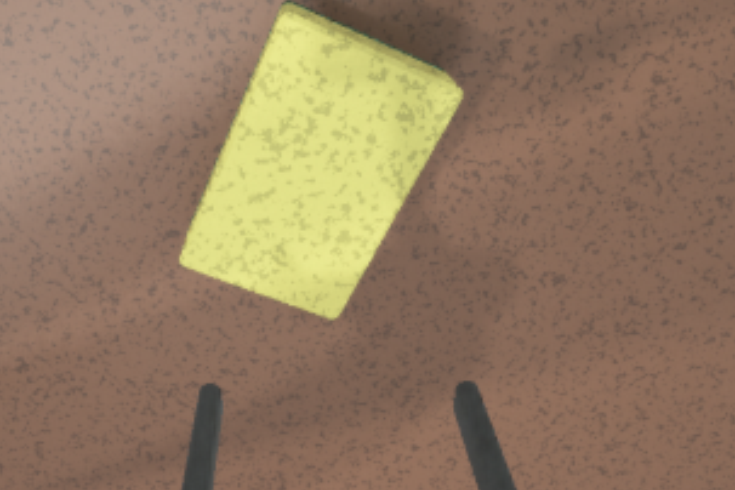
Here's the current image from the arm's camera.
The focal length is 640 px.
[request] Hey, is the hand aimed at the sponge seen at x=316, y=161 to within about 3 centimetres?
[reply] yes
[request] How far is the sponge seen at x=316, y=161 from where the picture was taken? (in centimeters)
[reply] 24.3
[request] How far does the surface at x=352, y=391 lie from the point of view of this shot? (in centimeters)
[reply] 33.3
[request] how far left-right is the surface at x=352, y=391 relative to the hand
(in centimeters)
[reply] right: 2.1
